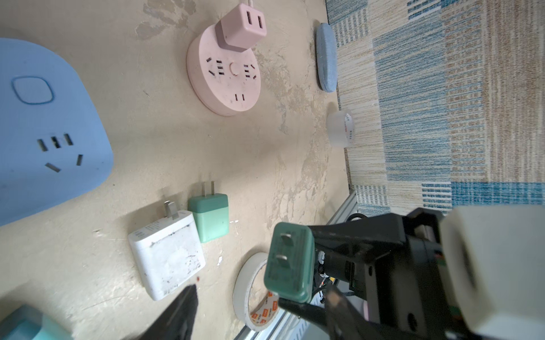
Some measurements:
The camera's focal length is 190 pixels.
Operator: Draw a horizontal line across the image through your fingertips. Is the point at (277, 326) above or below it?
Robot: Below.
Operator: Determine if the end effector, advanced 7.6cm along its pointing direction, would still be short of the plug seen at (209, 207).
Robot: Yes.
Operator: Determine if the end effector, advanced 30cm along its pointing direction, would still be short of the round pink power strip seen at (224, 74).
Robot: No.
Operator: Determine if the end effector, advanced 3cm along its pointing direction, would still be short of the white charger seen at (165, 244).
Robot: Yes.
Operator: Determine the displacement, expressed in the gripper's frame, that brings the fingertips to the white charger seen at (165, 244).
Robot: Left 8.5cm / down 5.1cm / forward 6.4cm.
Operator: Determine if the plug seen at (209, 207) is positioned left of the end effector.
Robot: Yes.
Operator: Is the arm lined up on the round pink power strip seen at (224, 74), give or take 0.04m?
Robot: No.
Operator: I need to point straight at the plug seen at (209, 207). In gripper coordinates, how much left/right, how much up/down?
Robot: Left 5.7cm / down 4.8cm.
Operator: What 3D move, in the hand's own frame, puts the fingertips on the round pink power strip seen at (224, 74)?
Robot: Left 4.2cm / up 7.5cm / forward 19.4cm.
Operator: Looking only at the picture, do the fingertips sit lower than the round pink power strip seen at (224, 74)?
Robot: Yes.
